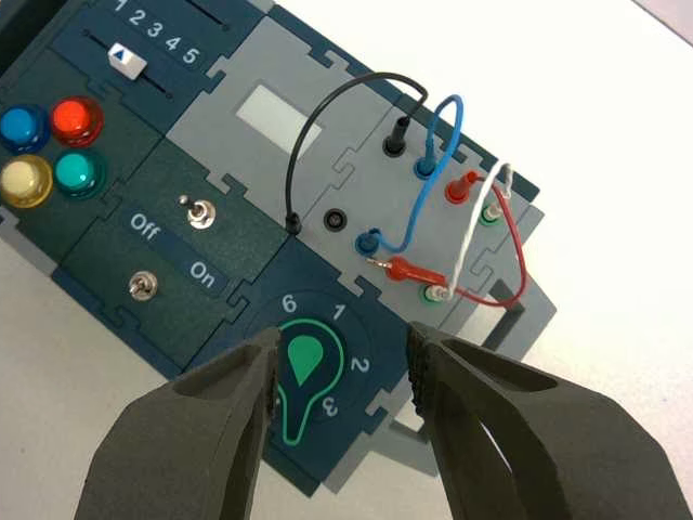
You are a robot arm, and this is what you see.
Query: I want to know how far the spot at (x=582, y=103) is from the green knob located at (x=306, y=368). A rough figure will do. Tell me briefly.
Result: Estimated: 0.31 metres.
Query: What is the distance between the spot at (x=326, y=355) and the empty black socket located at (x=334, y=221), measured point to point? A rough figure will do. Tell me briefly.
Result: About 0.08 metres apart.
Query: Who's farther from the camera here, the spot at (x=620, y=291) or the empty black socket located at (x=334, y=221)? Tell me briefly.
Result: the spot at (x=620, y=291)
